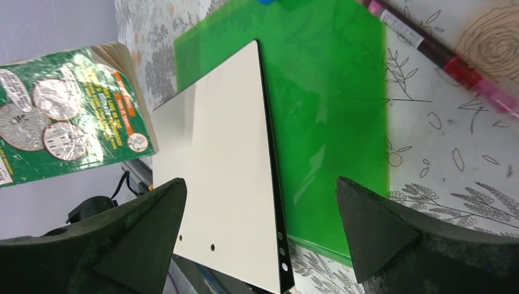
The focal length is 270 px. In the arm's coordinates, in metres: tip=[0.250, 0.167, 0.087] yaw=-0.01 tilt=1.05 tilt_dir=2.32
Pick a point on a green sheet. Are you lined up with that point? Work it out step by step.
Green sheet: at (321, 38)
Where the gripper would land if lowered vertically: (344, 160)
Offset right in the image ≈ -0.025 m
Offset up in the image ≈ 0.091 m
Image right, in the arm's axes = (cos(yaw), sin(yaw)) = (cos(-0.01), sin(-0.01)) = (1.000, -0.010)
Image up, in the arm's axes = (-sin(yaw), cos(yaw)) = (0.010, 1.000)
Move = offset right × image right + offset up × image up = -0.025 × (1.000, -0.010) + 0.091 × (0.010, 1.000) = (-0.024, 0.091) m
New position = tip + move = (0.250, 0.167) + (-0.024, 0.091) = (0.226, 0.258) m
Distance to move = √((-0.024)² + 0.091²) = 0.094 m
Lined up (within 0.02 m)? 0.094 ≥ 0.02, so no
